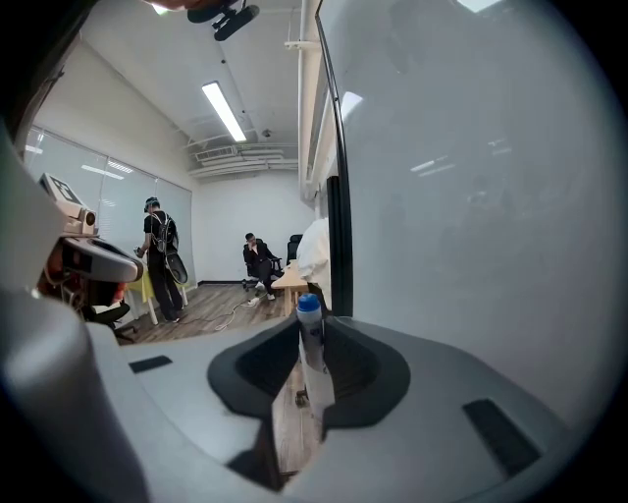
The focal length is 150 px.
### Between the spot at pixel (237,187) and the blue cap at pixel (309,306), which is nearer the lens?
The blue cap at pixel (309,306).

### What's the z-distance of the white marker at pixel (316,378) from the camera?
~0.11 metres.

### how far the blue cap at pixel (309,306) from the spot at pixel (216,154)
~3.45 metres.

